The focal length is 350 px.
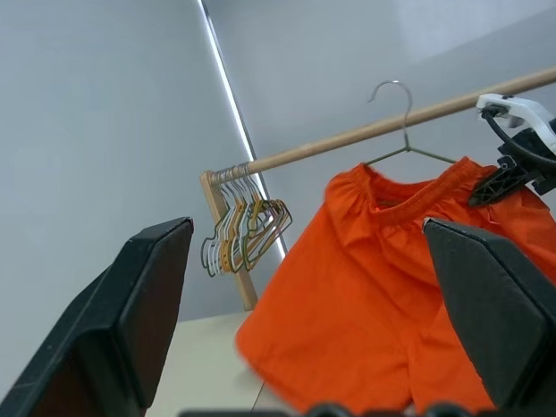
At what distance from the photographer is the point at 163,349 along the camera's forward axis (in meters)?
0.079

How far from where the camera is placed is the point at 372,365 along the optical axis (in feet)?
1.355

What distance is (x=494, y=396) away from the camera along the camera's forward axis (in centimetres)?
7.4

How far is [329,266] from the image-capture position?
465 mm

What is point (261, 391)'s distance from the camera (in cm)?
47.0

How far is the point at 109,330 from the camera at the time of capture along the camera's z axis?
0.061 m

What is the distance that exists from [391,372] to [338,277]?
0.127 m

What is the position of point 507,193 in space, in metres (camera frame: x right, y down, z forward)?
(0.240, -0.016, 0.367)

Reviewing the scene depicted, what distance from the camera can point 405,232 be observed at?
42.4 cm

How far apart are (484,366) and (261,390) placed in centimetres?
45.3

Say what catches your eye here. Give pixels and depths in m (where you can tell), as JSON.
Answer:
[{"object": "wire hanger", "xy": [408, 145]}, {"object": "wooden rod", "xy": [365, 131], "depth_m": 0.673}]

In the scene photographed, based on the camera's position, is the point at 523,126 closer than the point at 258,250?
Yes

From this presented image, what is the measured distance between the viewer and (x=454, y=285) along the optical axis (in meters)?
0.091

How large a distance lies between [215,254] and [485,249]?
0.651m

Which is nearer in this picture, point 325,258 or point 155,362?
point 155,362

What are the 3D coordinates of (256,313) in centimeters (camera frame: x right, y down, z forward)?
(-2.9, 14.1, 47.0)

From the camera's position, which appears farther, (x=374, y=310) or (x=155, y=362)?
(x=374, y=310)

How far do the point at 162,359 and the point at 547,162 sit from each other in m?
0.390
